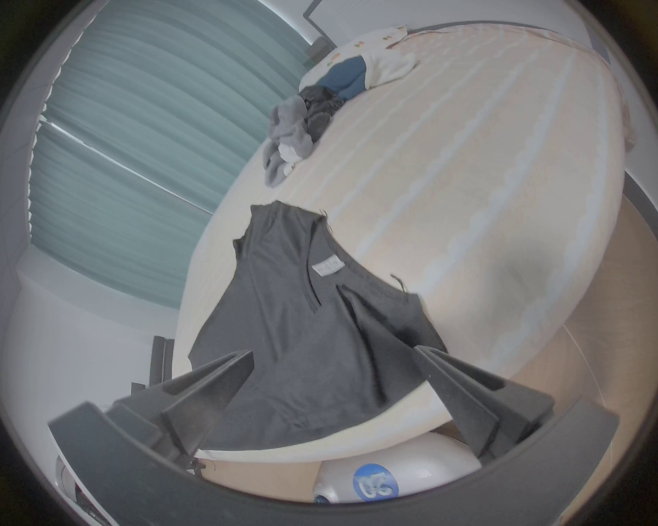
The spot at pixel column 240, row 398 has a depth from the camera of 221 millimetres.
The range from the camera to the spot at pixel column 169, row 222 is 1342 millimetres.
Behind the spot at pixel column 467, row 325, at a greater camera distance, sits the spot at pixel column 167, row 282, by 1604 millimetres.
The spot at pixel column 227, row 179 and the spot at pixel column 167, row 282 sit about 1507 millimetres from each other.
